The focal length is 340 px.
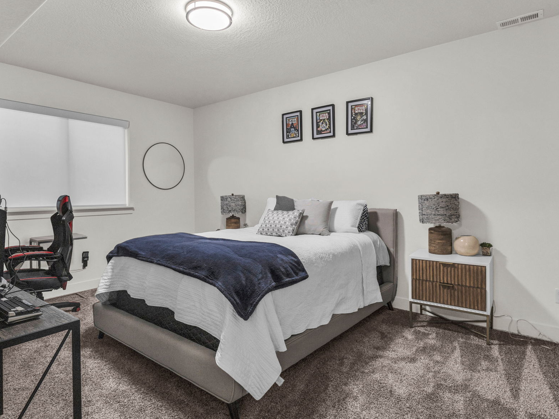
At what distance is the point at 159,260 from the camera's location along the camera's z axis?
2.19m

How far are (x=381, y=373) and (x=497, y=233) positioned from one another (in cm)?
163

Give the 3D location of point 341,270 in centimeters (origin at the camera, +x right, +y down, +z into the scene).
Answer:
(46, 45, 254)

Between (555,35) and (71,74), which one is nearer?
(555,35)

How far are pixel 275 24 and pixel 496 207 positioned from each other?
7.88 ft

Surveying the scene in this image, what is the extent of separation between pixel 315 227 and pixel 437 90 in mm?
1719

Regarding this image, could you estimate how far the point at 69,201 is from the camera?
3.05m

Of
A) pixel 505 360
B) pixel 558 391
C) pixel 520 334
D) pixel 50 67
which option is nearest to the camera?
pixel 558 391

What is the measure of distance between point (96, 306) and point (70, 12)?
2.22 meters

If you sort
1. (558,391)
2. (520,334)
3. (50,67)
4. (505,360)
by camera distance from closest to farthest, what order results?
(558,391) < (505,360) < (520,334) < (50,67)

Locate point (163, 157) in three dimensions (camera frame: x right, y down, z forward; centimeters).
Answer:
(-171, -77, 495)

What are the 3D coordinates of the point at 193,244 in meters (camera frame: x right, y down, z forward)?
(-0.59, 0.24, 2.30)

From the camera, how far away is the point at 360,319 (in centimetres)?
285

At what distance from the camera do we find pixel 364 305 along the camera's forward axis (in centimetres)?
278

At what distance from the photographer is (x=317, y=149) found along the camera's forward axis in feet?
13.1

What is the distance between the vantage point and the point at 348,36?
115 inches

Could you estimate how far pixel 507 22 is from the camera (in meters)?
2.65

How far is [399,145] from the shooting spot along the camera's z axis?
133 inches

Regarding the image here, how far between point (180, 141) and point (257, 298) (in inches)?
157

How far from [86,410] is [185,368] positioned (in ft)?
1.73

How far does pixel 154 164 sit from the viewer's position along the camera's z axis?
191 inches

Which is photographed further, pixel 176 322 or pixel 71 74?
pixel 71 74

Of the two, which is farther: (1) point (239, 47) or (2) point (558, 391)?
(1) point (239, 47)
